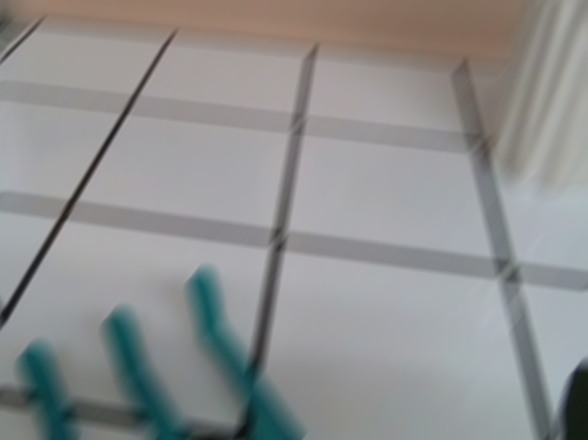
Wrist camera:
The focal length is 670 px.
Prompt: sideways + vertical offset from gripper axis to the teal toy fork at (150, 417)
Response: 2.8 cm to the left / 10.4 cm down

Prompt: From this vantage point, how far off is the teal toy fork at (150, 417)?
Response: 21.9 cm

